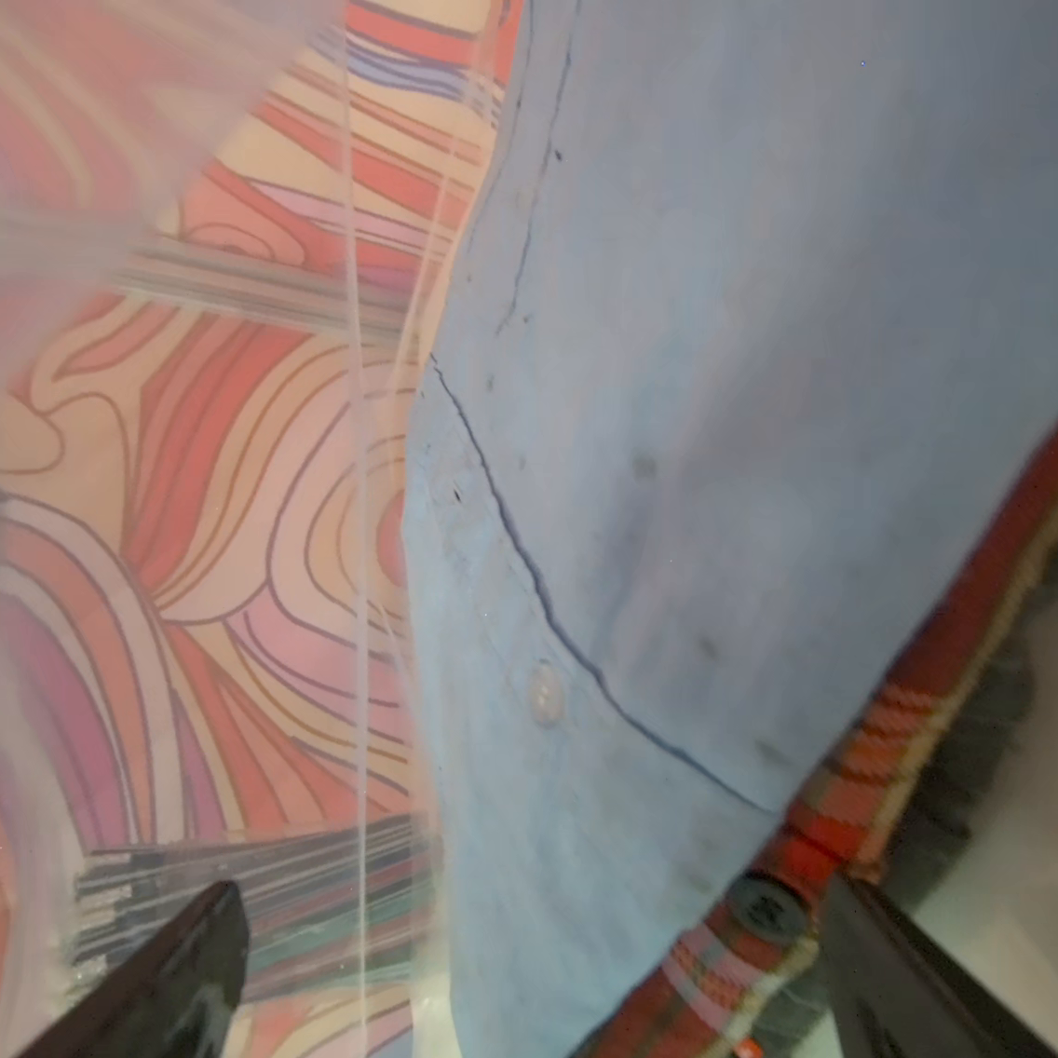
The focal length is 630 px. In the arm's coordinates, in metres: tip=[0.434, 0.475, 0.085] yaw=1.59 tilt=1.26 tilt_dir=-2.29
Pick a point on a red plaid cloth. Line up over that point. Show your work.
Red plaid cloth: pixel (820, 832)
Spot straight below the gripper: (696, 897)
Error right in the image ≈ 0.019 m
Error up in the image ≈ 0.012 m
Image right, in the arm's axes = (cos(yaw), sin(yaw)) = (cos(1.59), sin(1.59)) = (-0.019, 1.000)
Image up, in the arm's axes = (-sin(yaw), cos(yaw)) = (-1.000, -0.019)
Move = error right · image right + error up · image up = 0.019 · (-0.019, 1.000) + 0.012 · (-1.000, -0.019) = (-0.012, 0.019) m
New position = tip + move = (0.434, 0.475) + (-0.012, 0.019) = (0.422, 0.494) m
Length of the move = √((-0.012)² + 0.019²) = 0.022 m
Lined up before moving (within 0.02 m)? 0.022 ≥ 0.02, so no
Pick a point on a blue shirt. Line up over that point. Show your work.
Blue shirt: pixel (793, 387)
Spot straight below the gripper: (696, 897)
Error right in the image ≈ 0.036 m
Error up in the image ≈ 0.069 m
Image right, in the arm's axes = (cos(yaw), sin(yaw)) = (cos(1.59), sin(1.59)) = (-0.019, 1.000)
Image up, in the arm's axes = (-sin(yaw), cos(yaw)) = (-1.000, -0.019)
Move = error right · image right + error up · image up = 0.036 · (-0.019, 1.000) + 0.069 · (-1.000, -0.019) = (-0.070, 0.035) m
New position = tip + move = (0.434, 0.475) + (-0.070, 0.035) = (0.364, 0.510) m
Length of the move = √((-0.070)² + 0.035²) = 0.078 m
Lined up before moving (within 0.02 m)? 0.078 ≥ 0.02, so no
